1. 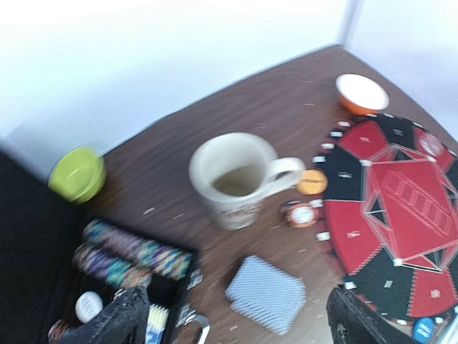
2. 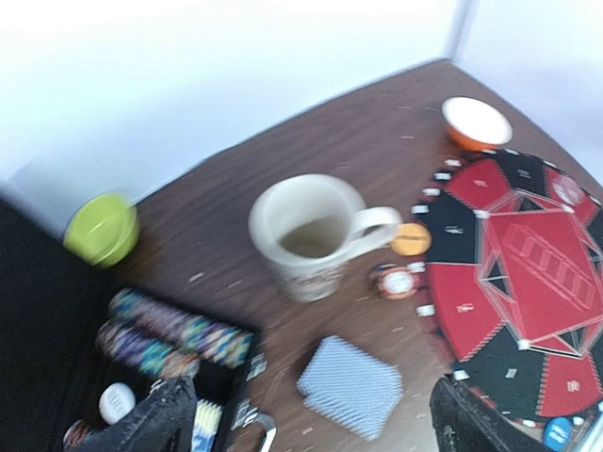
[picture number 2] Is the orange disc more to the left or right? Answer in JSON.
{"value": "right"}
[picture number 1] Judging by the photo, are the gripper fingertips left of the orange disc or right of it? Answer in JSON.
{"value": "left"}
